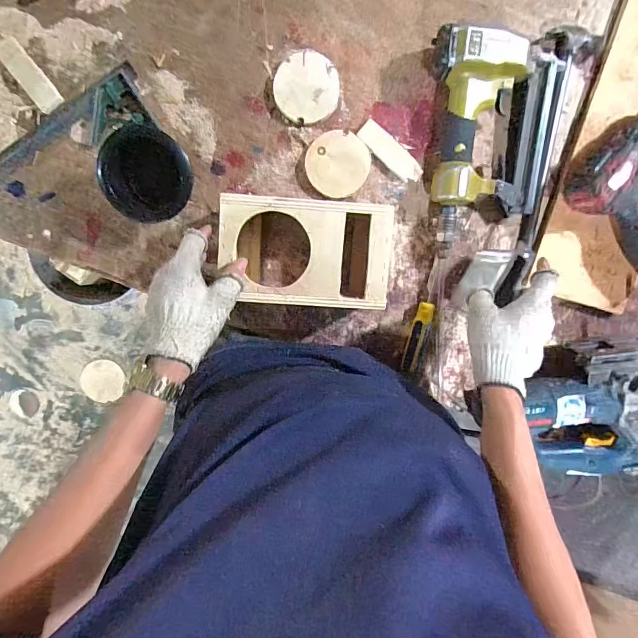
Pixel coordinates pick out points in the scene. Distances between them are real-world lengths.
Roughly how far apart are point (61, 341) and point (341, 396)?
3.932ft

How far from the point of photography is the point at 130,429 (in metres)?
0.361

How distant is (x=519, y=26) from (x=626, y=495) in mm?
1514

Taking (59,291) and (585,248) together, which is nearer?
(585,248)

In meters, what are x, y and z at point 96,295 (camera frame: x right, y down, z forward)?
(-0.553, -0.058, 1.021)

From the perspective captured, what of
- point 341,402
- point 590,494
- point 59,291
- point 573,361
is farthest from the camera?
point 590,494

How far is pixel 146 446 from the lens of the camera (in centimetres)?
37.3

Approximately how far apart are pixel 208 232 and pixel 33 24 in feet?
1.068

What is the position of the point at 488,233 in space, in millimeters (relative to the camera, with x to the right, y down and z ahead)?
(228, -115, 552)

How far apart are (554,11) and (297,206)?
0.413 meters

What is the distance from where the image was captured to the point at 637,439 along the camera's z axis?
21.16 inches

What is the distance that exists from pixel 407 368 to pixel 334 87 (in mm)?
372

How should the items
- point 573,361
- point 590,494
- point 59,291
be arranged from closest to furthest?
point 573,361 < point 59,291 < point 590,494

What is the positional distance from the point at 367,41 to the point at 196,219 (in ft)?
1.016

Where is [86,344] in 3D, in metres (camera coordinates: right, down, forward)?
(-0.703, 0.078, 1.245)

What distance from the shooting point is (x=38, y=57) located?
1.586 feet

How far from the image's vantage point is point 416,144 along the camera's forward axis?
531 mm

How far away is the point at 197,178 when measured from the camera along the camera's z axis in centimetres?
52.3

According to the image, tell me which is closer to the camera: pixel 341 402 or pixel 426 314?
pixel 341 402

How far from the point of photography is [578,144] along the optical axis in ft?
1.734

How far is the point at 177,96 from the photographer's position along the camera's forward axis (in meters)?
0.507

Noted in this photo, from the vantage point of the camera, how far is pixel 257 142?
0.523 meters

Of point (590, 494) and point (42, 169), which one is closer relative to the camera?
point (42, 169)
